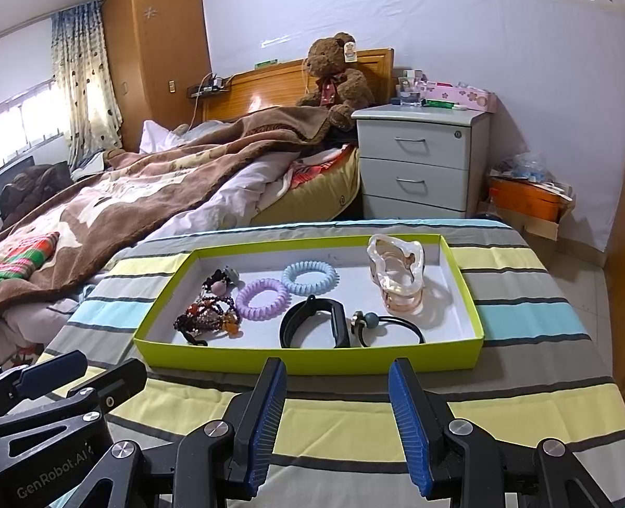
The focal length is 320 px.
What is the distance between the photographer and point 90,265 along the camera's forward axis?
560 mm

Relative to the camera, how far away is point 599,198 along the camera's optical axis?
0.933 meters

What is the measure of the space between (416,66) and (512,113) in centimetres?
47.8

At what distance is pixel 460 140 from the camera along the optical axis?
84.9cm

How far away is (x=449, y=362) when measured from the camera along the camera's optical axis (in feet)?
0.668

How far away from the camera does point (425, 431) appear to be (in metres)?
0.070

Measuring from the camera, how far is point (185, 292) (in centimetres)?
33.0

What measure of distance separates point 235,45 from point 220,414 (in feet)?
7.569

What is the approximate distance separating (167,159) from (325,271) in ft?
4.407

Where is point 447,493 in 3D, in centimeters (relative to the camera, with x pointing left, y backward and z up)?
(-3.2, -5.7, -5.8)

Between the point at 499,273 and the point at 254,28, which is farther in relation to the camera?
the point at 254,28

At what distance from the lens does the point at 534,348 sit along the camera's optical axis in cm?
20.8

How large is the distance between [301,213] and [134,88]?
1905mm

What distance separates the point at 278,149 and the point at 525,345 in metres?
0.932

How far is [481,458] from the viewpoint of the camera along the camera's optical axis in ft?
0.185

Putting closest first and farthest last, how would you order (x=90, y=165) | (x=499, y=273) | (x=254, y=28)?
(x=499, y=273), (x=254, y=28), (x=90, y=165)

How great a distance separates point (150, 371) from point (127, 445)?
21.1 centimetres

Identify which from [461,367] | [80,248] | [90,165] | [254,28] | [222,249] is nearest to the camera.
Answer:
[461,367]

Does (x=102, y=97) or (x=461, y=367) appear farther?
(x=102, y=97)

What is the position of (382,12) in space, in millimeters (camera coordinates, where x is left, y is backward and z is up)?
(-302, -1191, 1170)

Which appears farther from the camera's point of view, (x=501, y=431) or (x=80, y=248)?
(x=80, y=248)

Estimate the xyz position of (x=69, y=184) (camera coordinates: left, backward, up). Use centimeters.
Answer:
(186.8, -190.4, 58.3)

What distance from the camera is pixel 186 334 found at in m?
0.258
